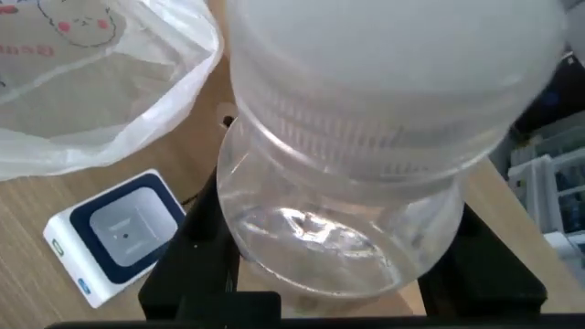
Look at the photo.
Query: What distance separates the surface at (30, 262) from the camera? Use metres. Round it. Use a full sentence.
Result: In camera coordinates, the surface at (30, 262) has a depth of 0.29 m.
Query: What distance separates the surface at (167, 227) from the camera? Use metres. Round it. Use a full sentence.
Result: In camera coordinates, the surface at (167, 227) has a depth of 0.34 m.
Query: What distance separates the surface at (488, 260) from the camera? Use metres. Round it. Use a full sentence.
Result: In camera coordinates, the surface at (488, 260) has a depth of 0.08 m.
